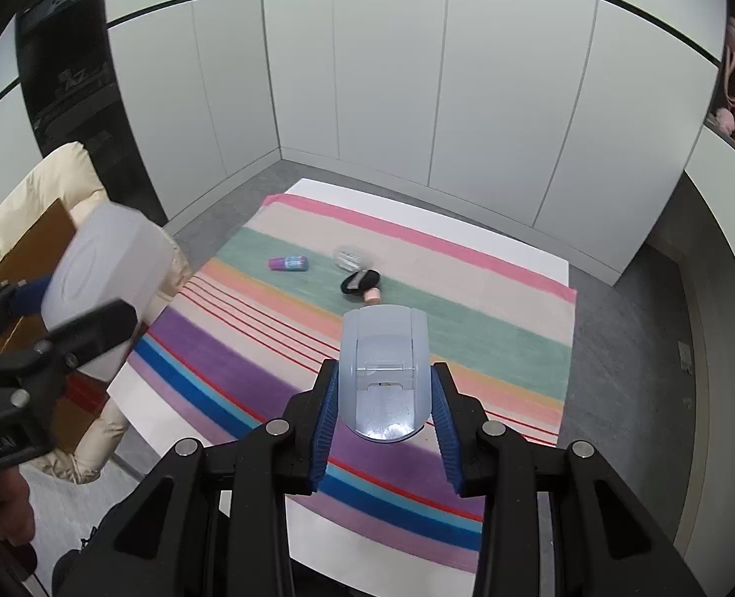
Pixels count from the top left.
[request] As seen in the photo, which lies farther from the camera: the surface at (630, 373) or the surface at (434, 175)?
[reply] the surface at (434, 175)
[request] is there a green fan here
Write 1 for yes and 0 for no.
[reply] 0
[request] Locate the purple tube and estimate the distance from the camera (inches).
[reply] (289, 263), 17 inches
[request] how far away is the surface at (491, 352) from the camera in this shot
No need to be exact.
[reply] 14 inches
